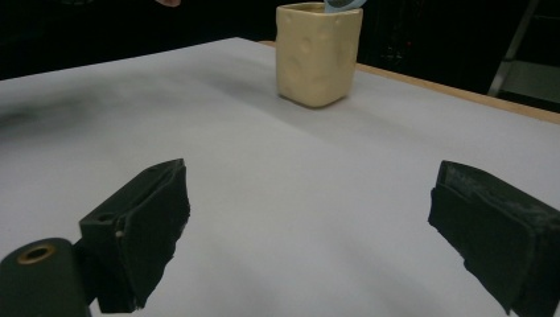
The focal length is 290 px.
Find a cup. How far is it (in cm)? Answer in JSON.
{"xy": [317, 37], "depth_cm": 31.2}
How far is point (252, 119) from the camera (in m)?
0.342
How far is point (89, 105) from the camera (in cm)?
37.7
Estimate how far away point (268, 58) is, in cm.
54.0
